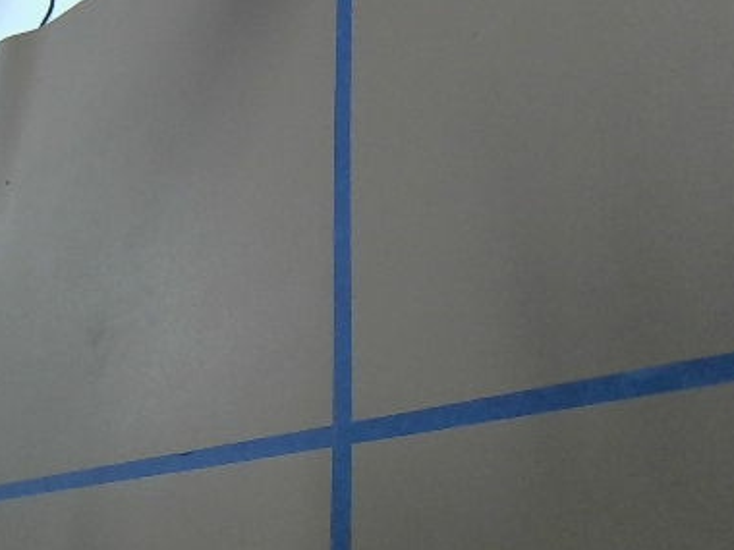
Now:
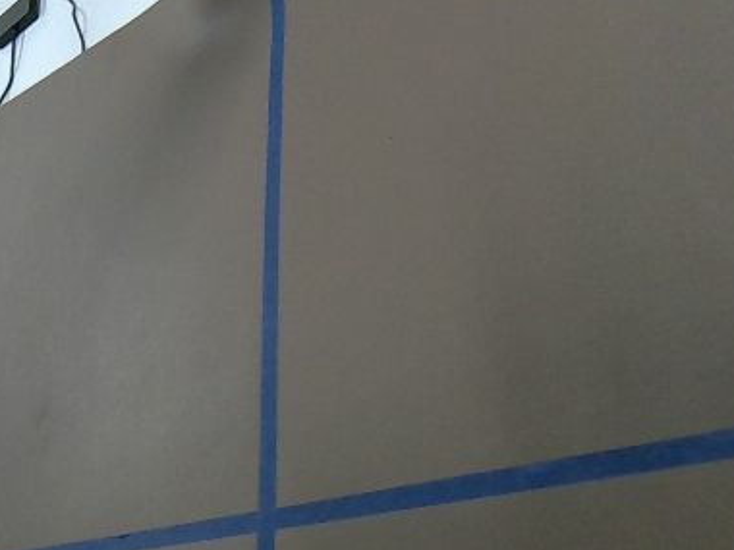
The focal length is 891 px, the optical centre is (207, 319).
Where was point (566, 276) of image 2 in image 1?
[677, 172]
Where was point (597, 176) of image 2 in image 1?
[712, 65]
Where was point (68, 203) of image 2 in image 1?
[121, 119]
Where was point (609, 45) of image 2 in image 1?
out of view
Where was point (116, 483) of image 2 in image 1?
[179, 400]
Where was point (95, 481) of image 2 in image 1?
[156, 399]
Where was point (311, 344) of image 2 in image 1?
[389, 253]
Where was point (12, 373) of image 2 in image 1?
[65, 293]
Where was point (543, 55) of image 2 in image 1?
out of view
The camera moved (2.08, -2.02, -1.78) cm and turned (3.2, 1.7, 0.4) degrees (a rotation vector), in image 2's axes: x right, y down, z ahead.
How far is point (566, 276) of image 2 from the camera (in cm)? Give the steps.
Match in image 1: (677, 172)
Lens distortion: small
Corrected for the turn = (677, 172) rotated by (-3.2, -1.7, -0.4) degrees = (639, 221)
Disparity in x = 639 - 566 = 73 px
Pixels from centre = 639 - 207 = 432 px
Depth = (focal length * move right - pixels from centre * move ahead) / disparity = (891 * 2.08 - 432 * (-1.78)) / 73 = (1853.28 - (-768.96)) / 73 = 2622.24 / 73 = 35.9 cm
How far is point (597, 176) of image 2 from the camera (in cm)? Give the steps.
Match in image 1: (712, 65)
Lens distortion: small
Corrected for the turn = (712, 65) rotated by (-3.2, -1.7, -0.4) degrees = (669, 118)
Disparity in x = 669 - 597 = 72 px
Pixels from centre = 669 - 207 = 462 px
Depth = (focal length * move right - pixels from centre * move ahead) / disparity = (891 * 2.08 - 462 * (-1.78)) / 72 = (1853.28 - (-822.36)) / 72 = 2675.64 / 72 = 37.2 cm
